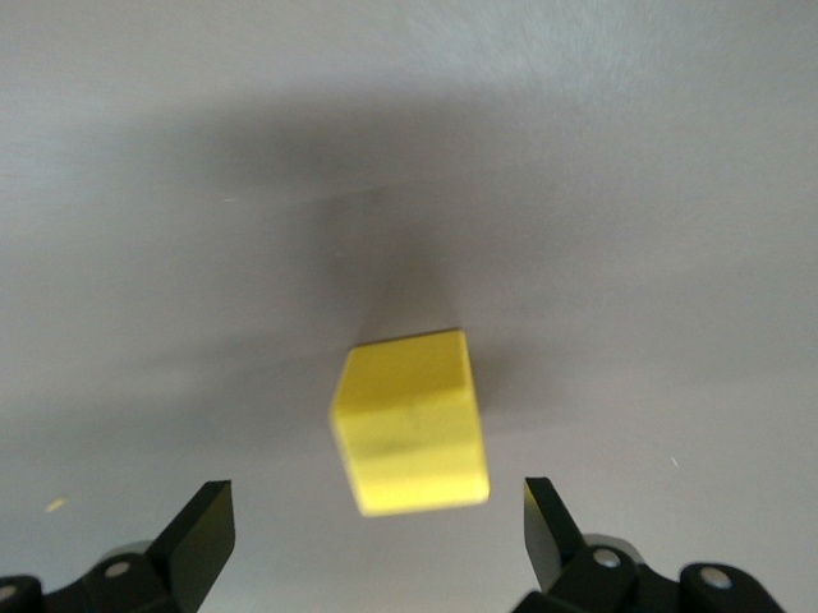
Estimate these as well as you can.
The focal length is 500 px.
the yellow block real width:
4.9 centimeters
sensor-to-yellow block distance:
16.7 centimeters
